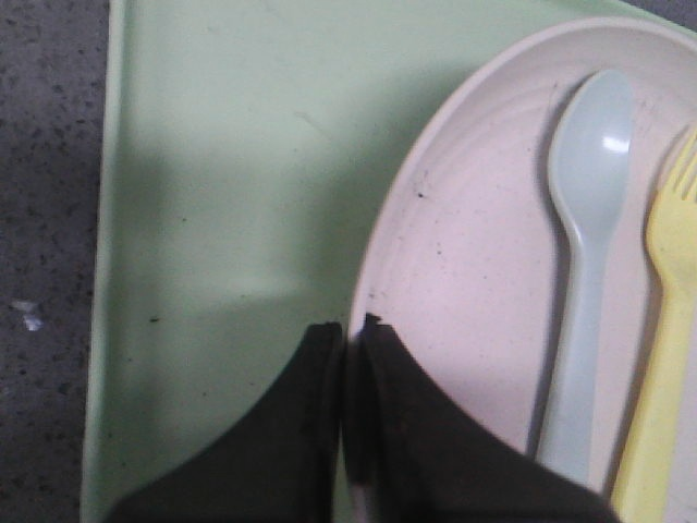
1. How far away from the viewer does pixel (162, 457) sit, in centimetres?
It's roughly 13.1 cm from the lens.
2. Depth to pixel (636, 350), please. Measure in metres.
I'd estimate 0.191 m.
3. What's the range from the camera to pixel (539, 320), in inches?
6.9 in or so.
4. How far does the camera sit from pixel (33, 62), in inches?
It's 5.5 in away.
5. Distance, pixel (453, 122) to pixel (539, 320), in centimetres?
Somewhere around 7.4 cm.
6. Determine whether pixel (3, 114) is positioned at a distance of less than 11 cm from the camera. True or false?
False
